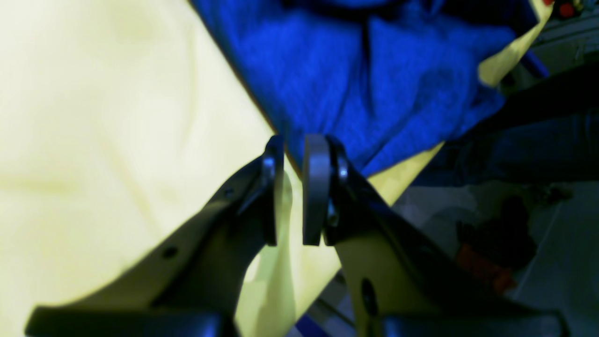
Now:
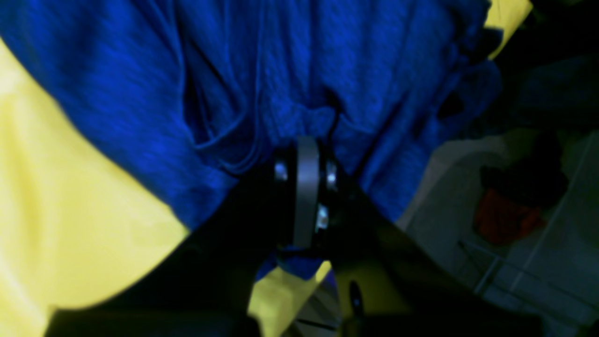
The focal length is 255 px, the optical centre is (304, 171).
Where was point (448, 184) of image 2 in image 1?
[427, 234]
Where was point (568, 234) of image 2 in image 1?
[537, 296]
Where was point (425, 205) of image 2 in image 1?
hidden
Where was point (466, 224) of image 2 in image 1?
hidden
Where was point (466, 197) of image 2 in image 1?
[443, 249]
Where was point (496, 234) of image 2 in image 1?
hidden
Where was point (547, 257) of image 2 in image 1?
hidden
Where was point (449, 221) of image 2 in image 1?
hidden
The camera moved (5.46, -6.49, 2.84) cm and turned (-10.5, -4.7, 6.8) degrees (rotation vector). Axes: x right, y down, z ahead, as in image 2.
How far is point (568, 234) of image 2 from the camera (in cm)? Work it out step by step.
Match in image 1: (537, 296)
Lens distortion: too large to triangulate
Estimated depth ≈ 145.1 cm
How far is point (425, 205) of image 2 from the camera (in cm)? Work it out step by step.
Match in image 1: hidden, so can't triangulate
Estimated depth ≈ 132.1 cm
